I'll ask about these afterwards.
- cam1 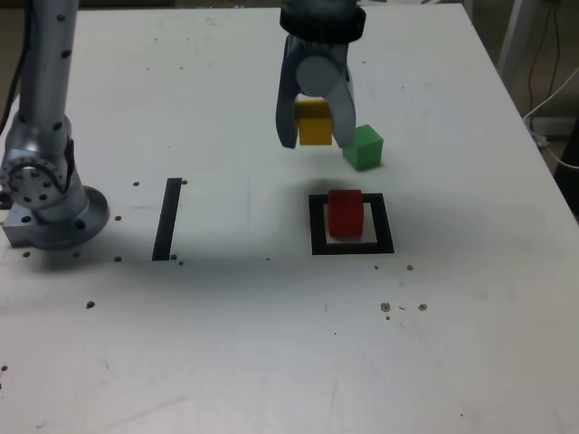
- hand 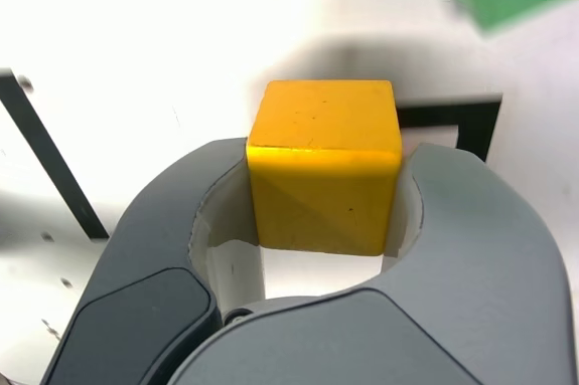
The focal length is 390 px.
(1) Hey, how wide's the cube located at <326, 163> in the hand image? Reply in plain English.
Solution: A gripper closing on the cube located at <326, 163> in the hand image needs an opening of about 4.0cm.
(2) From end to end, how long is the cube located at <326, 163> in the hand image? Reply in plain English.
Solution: Along its longest axis, the cube located at <326, 163> in the hand image measures 5.6cm.
